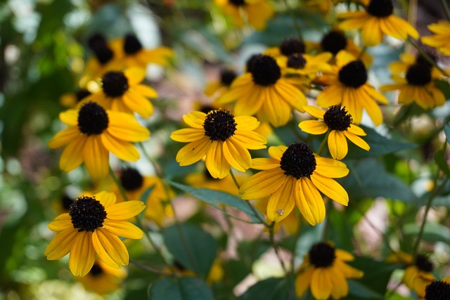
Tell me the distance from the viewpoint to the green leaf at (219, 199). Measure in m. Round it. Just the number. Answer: 0.33
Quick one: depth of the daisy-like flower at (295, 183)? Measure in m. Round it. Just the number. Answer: 0.31
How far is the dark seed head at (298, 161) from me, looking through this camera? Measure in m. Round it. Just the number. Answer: 0.31
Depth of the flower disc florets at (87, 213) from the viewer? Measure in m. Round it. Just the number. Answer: 0.32
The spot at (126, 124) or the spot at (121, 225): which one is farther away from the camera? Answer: spot at (126, 124)
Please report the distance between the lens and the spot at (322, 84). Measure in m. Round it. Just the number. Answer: 0.37
